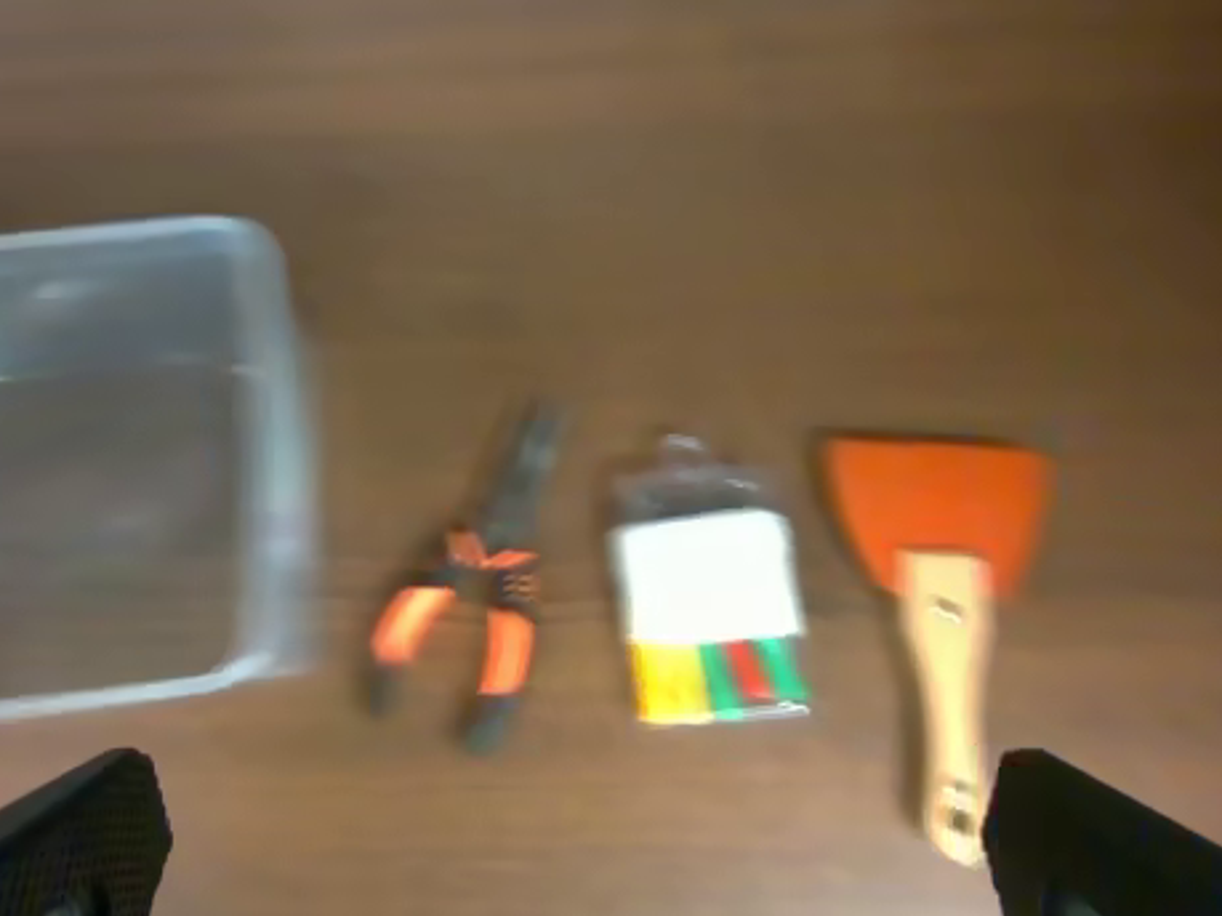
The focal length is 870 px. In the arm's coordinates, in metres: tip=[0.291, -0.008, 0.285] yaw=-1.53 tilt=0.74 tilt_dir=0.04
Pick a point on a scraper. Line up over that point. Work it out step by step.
Scraper: pixel (943, 613)
Where the gripper would land: (568, 762)
Gap right in the picture ≈ 0.164 m
Gap up in the picture ≈ 0.063 m
Picture right, in the arm's axes = (cos(yaw), sin(yaw)) = (cos(-1.53), sin(-1.53)) = (0.041, -0.999)
Picture up, in the arm's axes = (-sin(yaw), cos(yaw)) = (0.999, 0.041)
Move = gap right × picture right + gap up × picture up = 0.164 × (0.041, -0.999) + 0.063 × (0.999, 0.041) = (0.070, -0.161) m
Target = tip + move = (0.291, -0.008) + (0.070, -0.161) = (0.361, -0.169) m
Length of the move = √(0.070² + (-0.161)²) = 0.176 m
Lined up before moving (within 0.02 m)? 0.176 ≥ 0.02, so no
